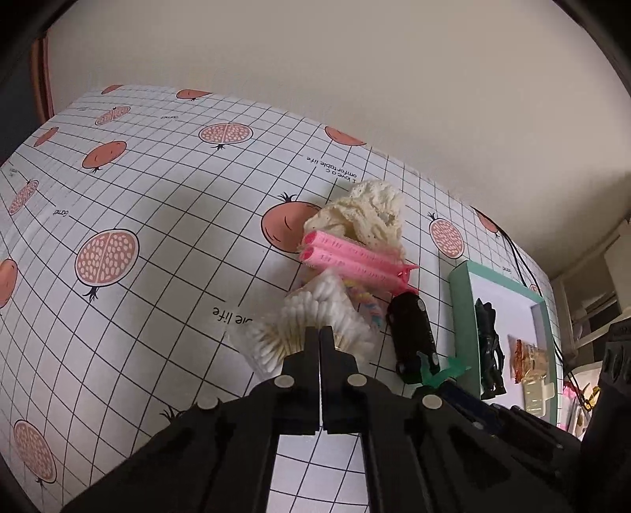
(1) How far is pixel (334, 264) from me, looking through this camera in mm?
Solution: 159
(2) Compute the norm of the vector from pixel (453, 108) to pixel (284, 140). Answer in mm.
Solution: 279
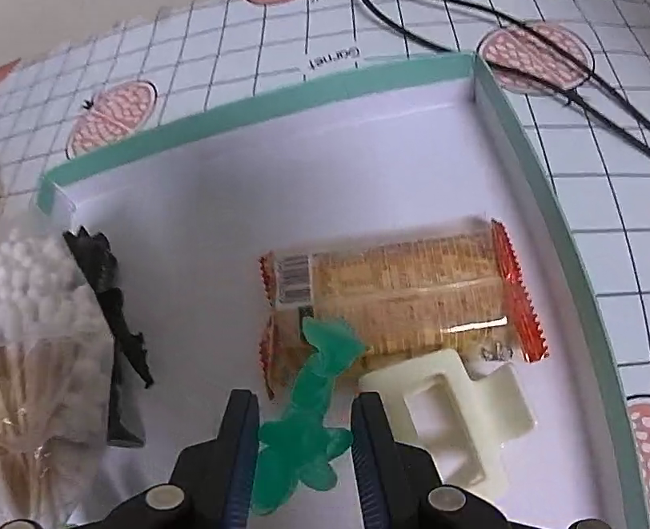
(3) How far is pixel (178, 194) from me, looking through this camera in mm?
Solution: 235
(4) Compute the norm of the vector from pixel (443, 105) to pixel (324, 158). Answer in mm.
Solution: 64
